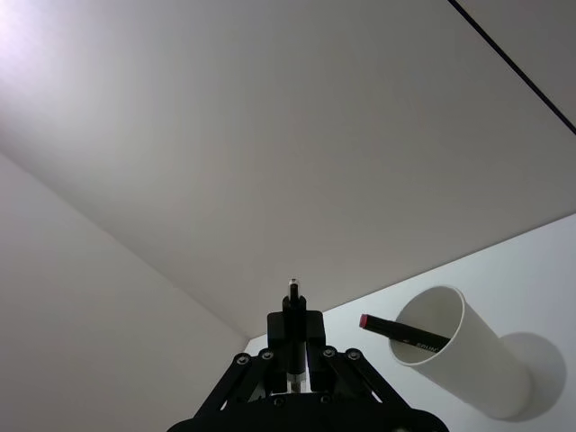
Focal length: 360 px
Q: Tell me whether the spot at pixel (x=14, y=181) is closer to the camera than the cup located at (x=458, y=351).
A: No.
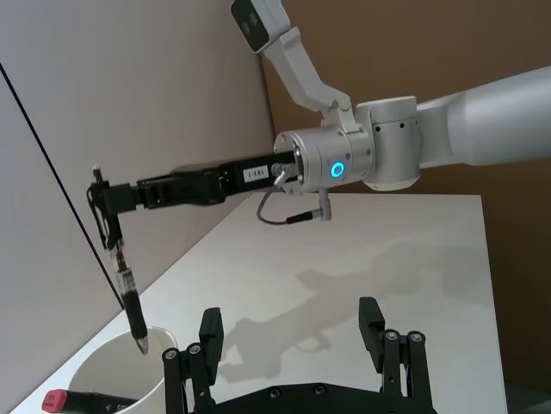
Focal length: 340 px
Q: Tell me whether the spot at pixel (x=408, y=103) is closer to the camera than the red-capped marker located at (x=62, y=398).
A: No.
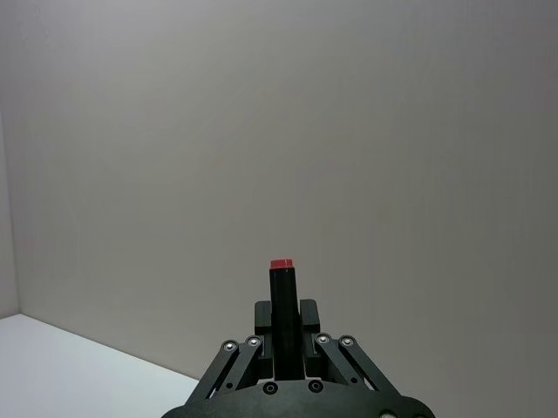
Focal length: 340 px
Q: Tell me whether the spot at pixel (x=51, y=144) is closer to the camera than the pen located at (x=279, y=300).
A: No.
